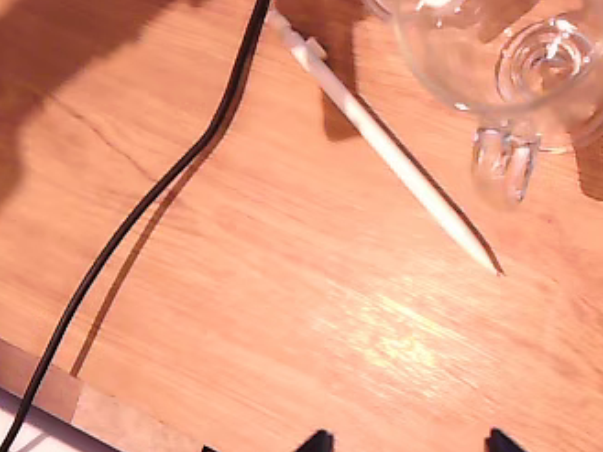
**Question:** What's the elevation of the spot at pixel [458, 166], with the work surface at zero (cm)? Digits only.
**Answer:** 0.0

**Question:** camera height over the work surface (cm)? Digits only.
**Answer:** 33.5

